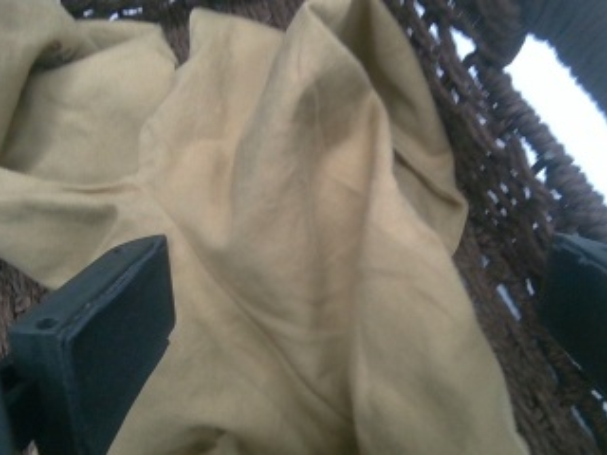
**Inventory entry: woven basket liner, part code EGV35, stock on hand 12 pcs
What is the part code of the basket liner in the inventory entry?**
EGV35

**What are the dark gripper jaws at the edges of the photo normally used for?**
They are used for grasping and holding objects.

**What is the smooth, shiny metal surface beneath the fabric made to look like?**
The surface beneath the fabric is not smooth metal; it is a rough, brown woven material.

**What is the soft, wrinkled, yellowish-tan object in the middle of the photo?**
It is a piece of cloth.

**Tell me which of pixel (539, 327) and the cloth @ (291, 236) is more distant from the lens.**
pixel (539, 327)

